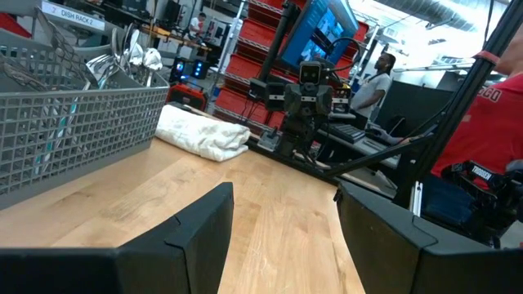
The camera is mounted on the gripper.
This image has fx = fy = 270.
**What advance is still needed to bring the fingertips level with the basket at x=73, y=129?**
8.2 inches

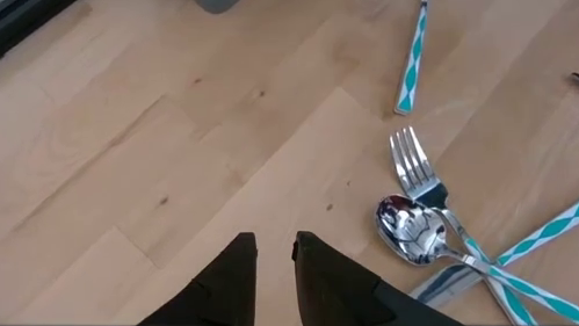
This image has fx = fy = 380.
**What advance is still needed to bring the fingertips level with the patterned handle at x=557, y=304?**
4.0 inches

